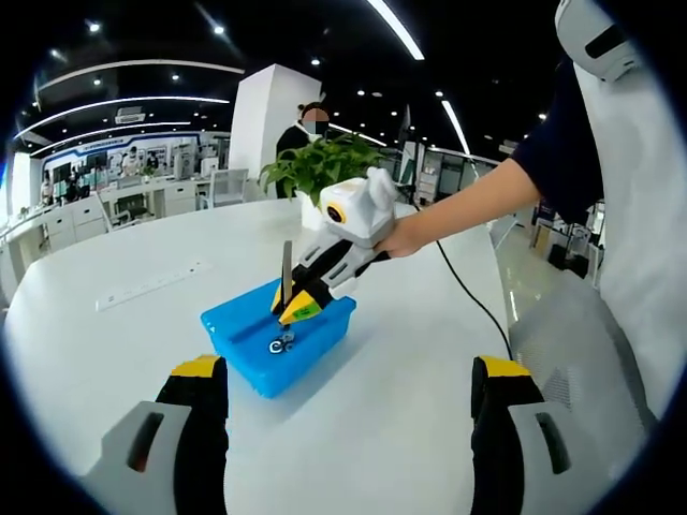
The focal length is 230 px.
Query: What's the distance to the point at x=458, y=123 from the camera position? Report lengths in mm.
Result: 3846
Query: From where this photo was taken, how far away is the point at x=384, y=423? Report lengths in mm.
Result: 180
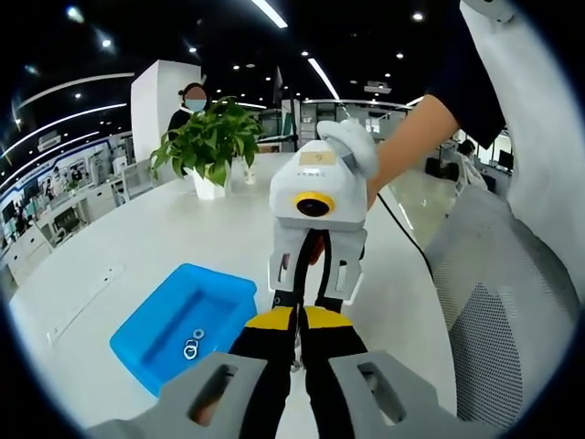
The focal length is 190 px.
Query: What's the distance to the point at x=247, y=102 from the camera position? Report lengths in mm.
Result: 4855
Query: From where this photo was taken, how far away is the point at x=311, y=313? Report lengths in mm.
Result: 99
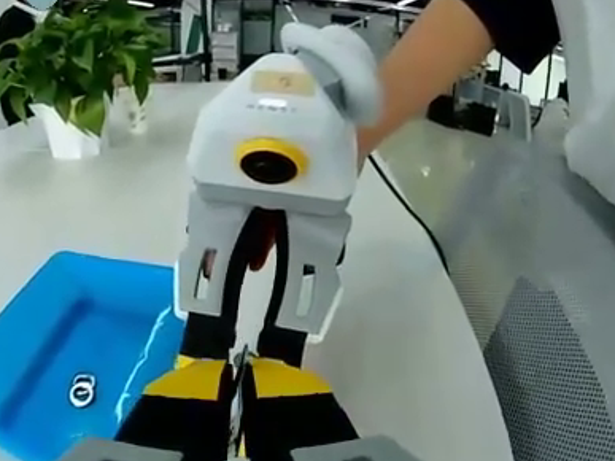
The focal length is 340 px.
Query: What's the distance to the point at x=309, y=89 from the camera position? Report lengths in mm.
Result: 120
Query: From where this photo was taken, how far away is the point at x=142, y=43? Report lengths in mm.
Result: 477
